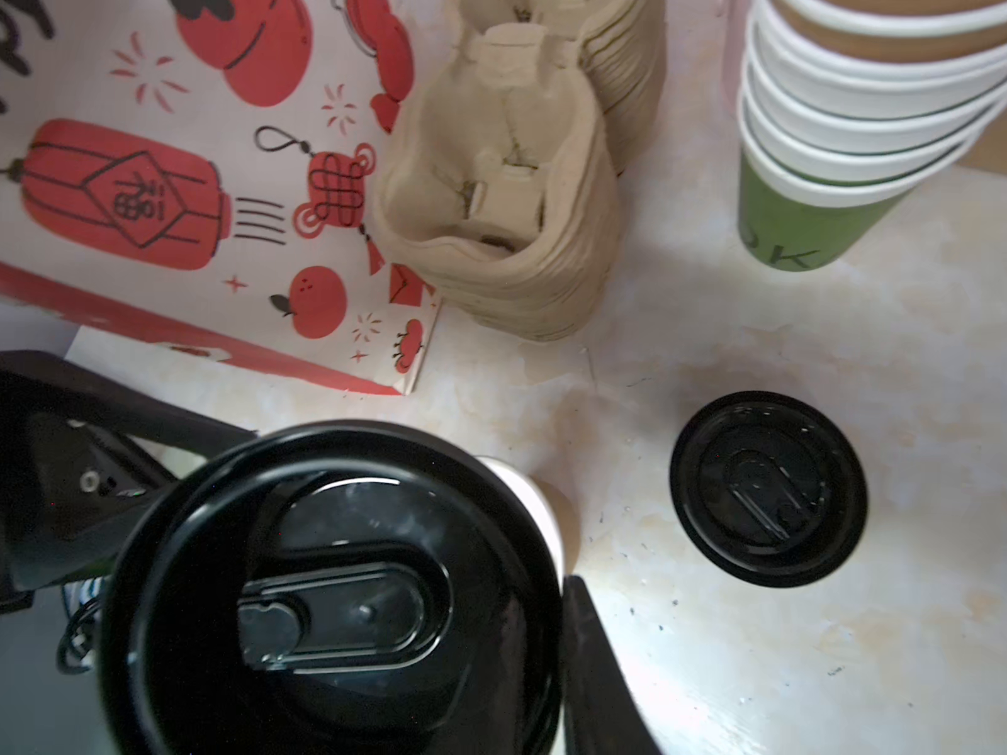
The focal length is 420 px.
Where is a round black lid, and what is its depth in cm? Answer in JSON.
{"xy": [333, 609], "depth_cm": 9.9}
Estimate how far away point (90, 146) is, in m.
0.156
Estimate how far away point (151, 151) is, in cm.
17.1
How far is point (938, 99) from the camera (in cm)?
12.7
